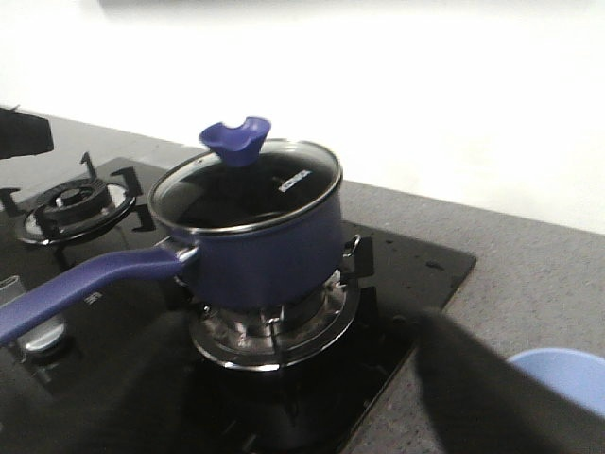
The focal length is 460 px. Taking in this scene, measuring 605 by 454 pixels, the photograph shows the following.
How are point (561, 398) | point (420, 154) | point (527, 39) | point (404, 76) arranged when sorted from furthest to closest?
point (420, 154) > point (404, 76) > point (527, 39) > point (561, 398)

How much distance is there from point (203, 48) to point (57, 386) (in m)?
0.557

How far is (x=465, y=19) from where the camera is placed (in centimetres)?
48.9

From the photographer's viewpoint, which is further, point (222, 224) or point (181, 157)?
point (181, 157)

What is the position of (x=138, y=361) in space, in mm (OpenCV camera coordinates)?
(-34, 29, 94)

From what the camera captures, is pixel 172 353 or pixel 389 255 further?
pixel 389 255

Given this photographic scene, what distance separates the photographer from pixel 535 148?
511 millimetres

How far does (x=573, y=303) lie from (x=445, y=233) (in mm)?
155

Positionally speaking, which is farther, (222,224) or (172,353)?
(222,224)

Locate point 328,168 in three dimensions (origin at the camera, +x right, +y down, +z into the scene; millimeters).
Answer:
(19, -42, 397)

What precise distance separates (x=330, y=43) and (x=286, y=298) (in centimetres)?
37.3

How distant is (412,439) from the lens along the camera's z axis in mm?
345

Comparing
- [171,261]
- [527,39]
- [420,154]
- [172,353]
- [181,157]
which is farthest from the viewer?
[181,157]

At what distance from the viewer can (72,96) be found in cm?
118.3

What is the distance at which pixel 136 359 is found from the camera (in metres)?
0.094

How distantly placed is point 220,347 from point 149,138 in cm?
70.1

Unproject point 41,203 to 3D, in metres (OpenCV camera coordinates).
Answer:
(-0.382, -0.019, 0.672)

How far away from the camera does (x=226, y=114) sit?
2.704ft

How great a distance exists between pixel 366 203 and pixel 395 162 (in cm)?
7.1

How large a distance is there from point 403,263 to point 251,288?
0.665 ft

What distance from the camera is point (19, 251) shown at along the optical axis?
65.5 centimetres

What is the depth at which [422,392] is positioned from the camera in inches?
3.99

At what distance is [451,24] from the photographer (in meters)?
0.501
